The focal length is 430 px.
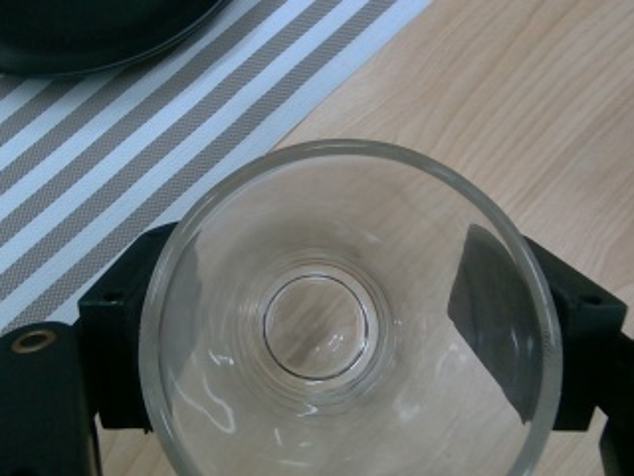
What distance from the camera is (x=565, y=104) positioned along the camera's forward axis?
9.66 inches

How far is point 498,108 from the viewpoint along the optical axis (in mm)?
243

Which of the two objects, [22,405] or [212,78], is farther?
[212,78]

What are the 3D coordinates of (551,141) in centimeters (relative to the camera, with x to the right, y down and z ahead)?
(12.7, -5.2, 24.0)

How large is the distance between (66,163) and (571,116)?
0.28 metres

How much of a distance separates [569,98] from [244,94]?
0.18 meters

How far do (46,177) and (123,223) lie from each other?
5.0 cm

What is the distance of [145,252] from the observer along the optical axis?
0.09m

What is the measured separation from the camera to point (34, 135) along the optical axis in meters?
0.22

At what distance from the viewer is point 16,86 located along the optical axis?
229 mm

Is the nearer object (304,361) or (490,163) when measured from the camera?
(304,361)

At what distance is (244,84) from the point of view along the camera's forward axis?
0.778ft

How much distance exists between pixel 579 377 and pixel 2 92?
288 millimetres

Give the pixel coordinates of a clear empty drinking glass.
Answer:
(325, 328)

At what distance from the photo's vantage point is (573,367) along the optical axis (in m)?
0.08

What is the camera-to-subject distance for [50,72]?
0.21m

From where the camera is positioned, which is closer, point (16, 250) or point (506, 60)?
point (16, 250)

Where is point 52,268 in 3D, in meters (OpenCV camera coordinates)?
(-0.136, 0.016, 0.211)
